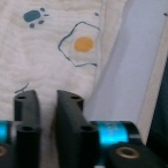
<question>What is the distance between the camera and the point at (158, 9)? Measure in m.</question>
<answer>0.198 meters</answer>
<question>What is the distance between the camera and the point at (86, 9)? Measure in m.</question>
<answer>0.164 meters</answer>
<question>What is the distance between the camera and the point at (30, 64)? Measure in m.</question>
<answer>0.125 meters</answer>
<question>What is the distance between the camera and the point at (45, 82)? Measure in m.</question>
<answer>0.116 meters</answer>
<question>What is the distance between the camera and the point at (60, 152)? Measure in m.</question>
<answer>0.091 meters</answer>
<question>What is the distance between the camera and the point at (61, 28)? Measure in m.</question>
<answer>0.147 meters</answer>
